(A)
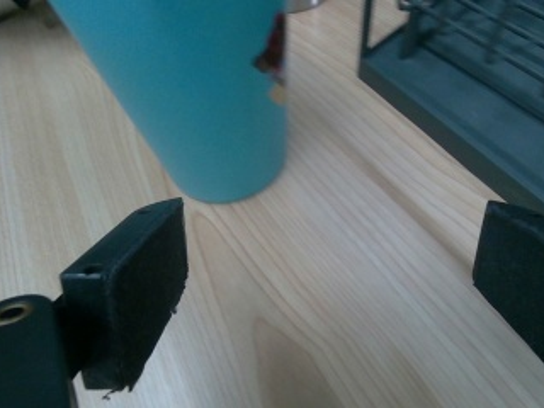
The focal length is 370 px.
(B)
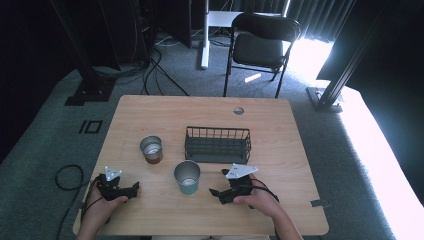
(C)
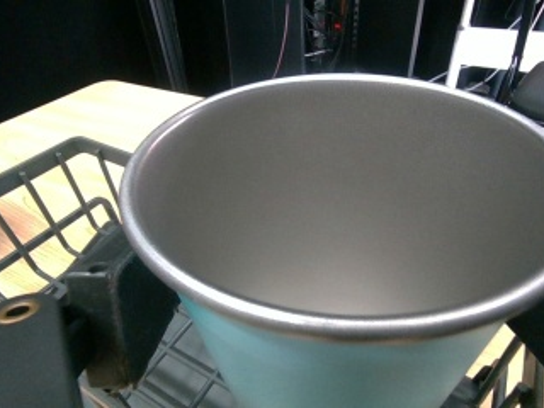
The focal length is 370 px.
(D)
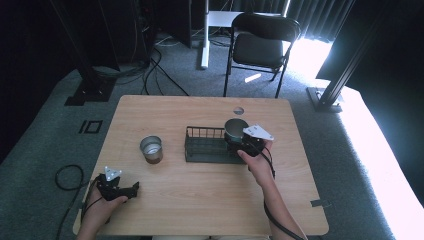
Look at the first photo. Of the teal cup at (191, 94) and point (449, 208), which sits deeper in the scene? point (449, 208)
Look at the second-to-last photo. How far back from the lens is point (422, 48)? 1778 millimetres
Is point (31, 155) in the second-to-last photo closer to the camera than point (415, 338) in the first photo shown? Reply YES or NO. NO
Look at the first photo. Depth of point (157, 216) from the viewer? 81 millimetres
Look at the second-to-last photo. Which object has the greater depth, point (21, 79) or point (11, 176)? point (21, 79)
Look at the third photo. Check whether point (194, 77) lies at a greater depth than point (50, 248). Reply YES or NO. YES
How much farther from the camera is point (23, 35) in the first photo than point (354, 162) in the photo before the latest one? 187 millimetres
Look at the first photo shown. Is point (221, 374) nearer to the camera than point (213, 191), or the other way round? point (221, 374)
